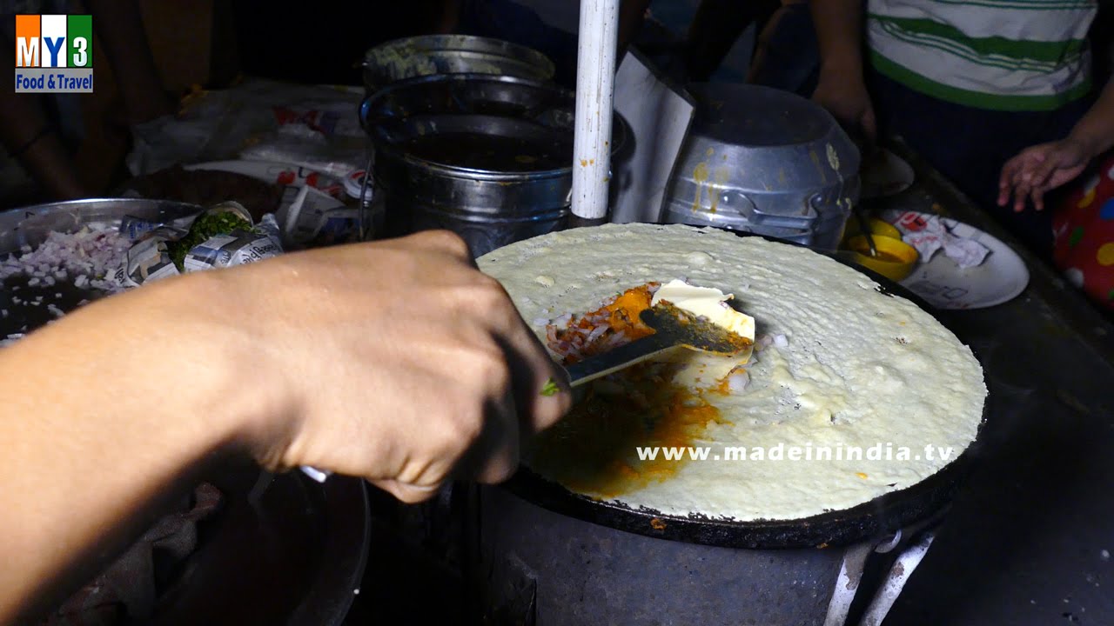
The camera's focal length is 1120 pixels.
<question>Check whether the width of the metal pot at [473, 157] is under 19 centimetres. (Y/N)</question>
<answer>N</answer>
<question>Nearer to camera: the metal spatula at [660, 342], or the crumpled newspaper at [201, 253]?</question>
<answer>the metal spatula</answer>
